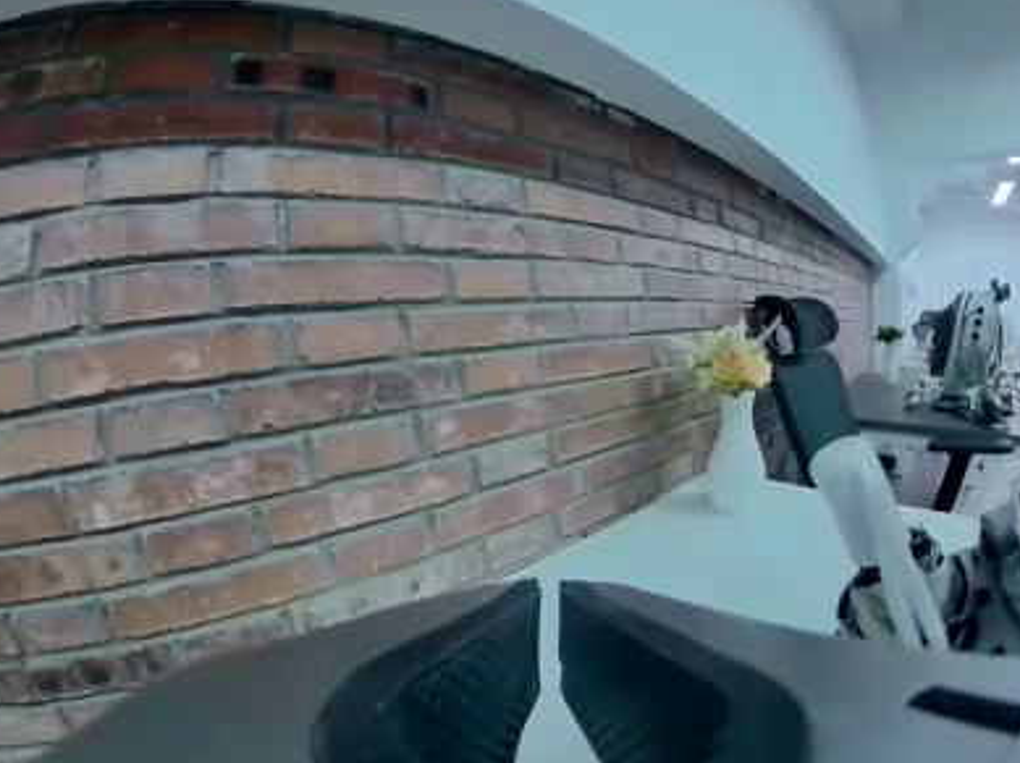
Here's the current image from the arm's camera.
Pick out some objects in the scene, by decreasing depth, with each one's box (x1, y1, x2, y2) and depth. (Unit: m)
black office chair: [753, 296, 1012, 511], 0.821 m
white flower vase: [705, 393, 766, 514], 0.616 m
yellow flower bouquet: [690, 328, 771, 399], 0.560 m

